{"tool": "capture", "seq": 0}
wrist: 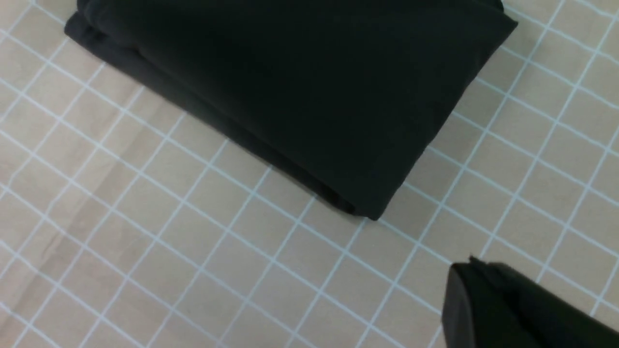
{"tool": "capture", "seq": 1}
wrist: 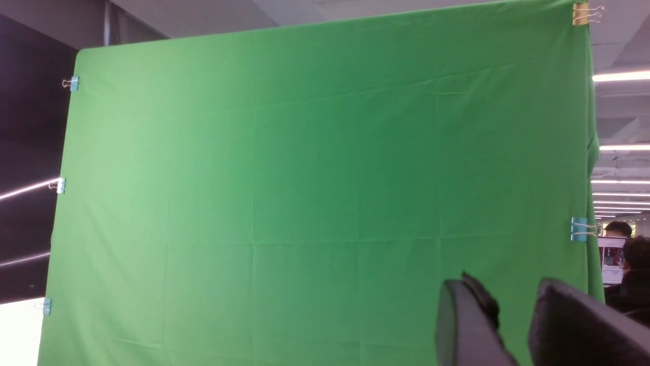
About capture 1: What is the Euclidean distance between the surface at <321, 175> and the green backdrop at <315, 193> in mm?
About 33 millimeters
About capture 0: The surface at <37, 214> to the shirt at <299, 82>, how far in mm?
About 259 millimeters
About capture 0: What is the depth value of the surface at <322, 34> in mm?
About 406 millimeters
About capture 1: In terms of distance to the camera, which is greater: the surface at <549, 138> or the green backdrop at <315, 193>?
The green backdrop at <315, 193>
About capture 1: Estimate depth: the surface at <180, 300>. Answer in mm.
About 855 millimeters
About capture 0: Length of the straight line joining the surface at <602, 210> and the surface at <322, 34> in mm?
About 284 millimeters
